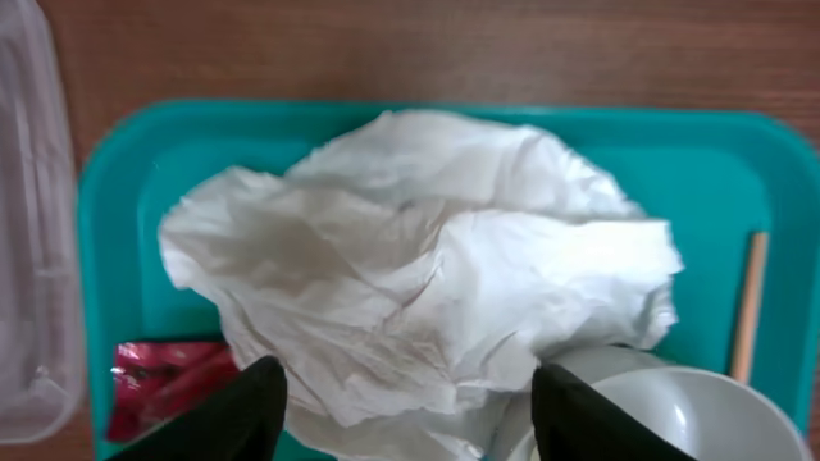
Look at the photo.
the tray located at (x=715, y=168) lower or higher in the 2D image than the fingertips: higher
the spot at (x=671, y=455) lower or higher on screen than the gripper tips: lower
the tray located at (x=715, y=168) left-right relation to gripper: right
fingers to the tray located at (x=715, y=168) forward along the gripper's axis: 9.6 centimetres
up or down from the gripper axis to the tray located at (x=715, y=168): up
